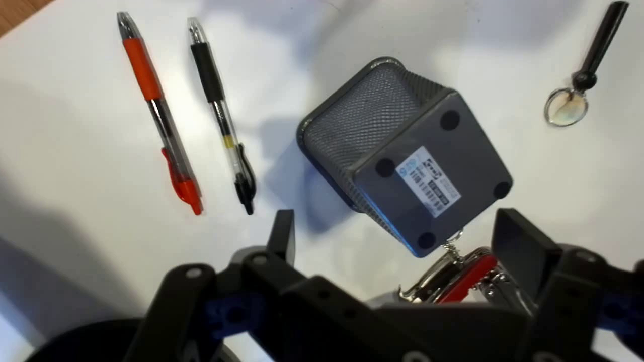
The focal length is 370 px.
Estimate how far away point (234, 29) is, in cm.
24.9
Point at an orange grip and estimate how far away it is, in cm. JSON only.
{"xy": [142, 67], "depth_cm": 23.5}
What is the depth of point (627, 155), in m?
0.344
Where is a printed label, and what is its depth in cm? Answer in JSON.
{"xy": [419, 170], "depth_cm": 18.6}
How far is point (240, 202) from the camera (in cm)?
28.8
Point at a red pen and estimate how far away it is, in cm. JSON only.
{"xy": [184, 185], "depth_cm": 26.5}
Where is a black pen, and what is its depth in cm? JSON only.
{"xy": [211, 82], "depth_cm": 24.9}
